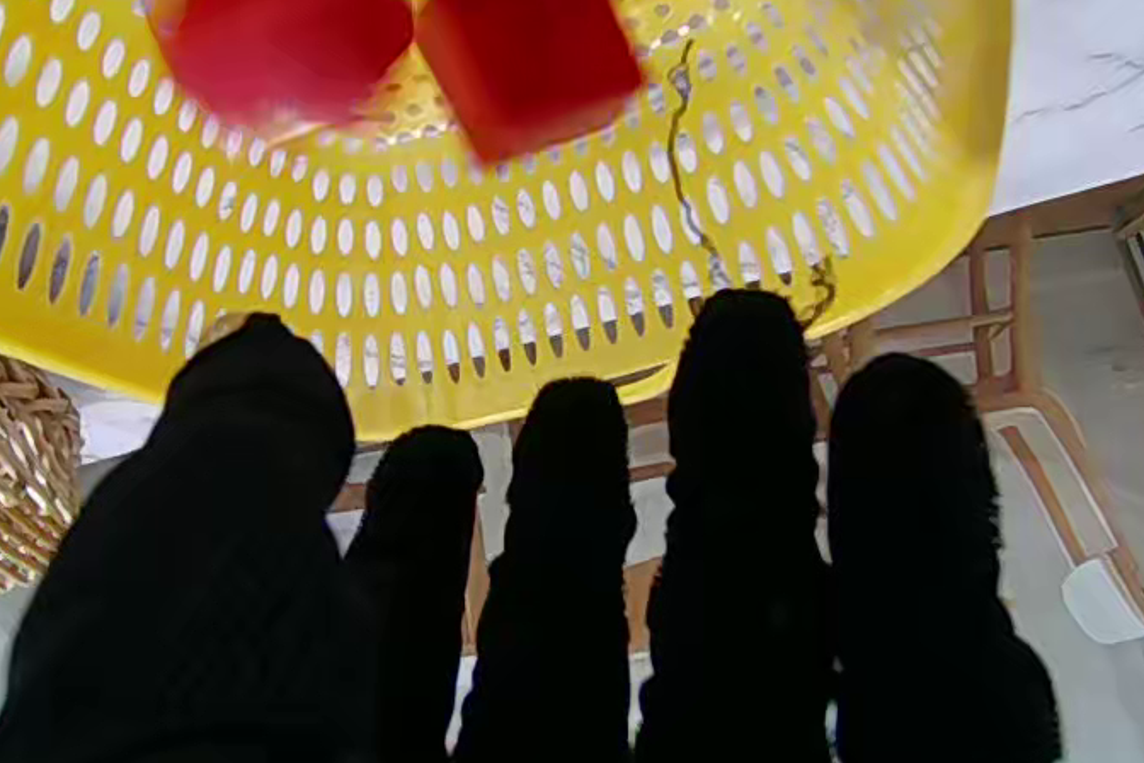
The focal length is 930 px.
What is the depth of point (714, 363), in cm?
12.8
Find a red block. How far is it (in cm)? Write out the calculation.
Pixel: (520, 33)
Edge pixels: (440, 86), (615, 12)
Size in pixels = √((615 − 440)² + (86 − 12)²) = 190 px
True size ≈ 3.5 cm
Distance = focal length × true size ÷ size in pixels = 930 × 3.5 ÷ 190 = 17.1 cm
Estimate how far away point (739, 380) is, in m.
0.126
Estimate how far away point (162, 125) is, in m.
0.186
